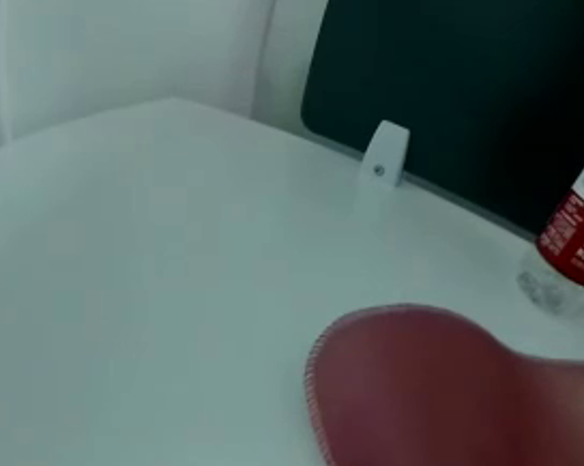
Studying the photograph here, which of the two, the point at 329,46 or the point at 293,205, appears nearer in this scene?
the point at 293,205

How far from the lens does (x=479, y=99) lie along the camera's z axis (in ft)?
0.865

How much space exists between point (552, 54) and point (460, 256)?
0.200 metres

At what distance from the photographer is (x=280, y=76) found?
56.4 centimetres

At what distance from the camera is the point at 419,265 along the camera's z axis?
21.7 cm

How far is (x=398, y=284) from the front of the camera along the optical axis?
19.6cm

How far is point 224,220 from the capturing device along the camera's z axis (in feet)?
0.766

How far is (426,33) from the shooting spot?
27.0cm

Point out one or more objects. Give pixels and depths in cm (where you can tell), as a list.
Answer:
- white desk [63,331]
- small white clip [385,153]: 32.6 cm
- dark panel [473,76]: 26.0 cm

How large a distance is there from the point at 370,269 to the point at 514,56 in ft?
0.750

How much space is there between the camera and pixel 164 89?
0.487 metres

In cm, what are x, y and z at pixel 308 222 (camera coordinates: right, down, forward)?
(1.1, -0.8, 24.5)

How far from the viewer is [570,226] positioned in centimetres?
16.7

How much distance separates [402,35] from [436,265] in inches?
8.56

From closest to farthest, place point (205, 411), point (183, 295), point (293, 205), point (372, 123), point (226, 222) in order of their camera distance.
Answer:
point (205, 411) → point (183, 295) → point (226, 222) → point (293, 205) → point (372, 123)

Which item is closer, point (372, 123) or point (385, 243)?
point (385, 243)

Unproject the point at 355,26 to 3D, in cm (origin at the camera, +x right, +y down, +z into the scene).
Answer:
(4.5, -19.9, 30.3)

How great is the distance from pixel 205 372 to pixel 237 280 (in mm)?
60
